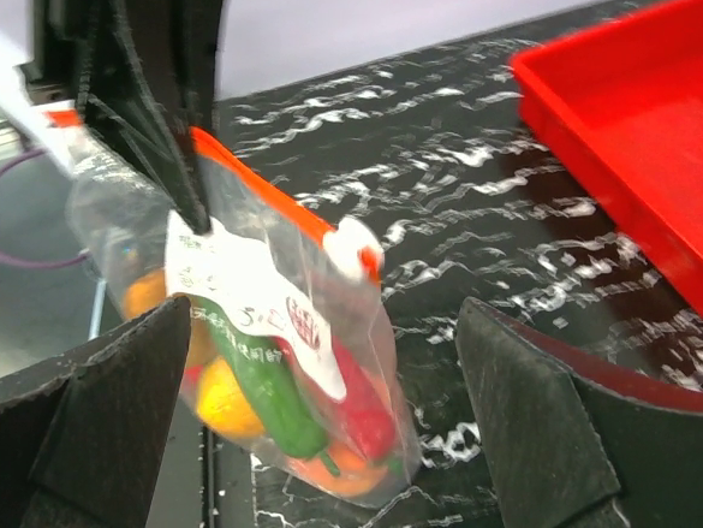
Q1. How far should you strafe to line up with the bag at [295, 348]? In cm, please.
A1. 1cm to the left.

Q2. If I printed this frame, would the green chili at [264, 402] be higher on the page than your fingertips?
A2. No.

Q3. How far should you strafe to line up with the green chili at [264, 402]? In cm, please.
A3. 3cm to the left.

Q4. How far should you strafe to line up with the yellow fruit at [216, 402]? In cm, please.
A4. 6cm to the left.

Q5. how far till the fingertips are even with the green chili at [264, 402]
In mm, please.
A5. 13mm.

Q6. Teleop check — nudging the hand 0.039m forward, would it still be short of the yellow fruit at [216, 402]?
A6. No.

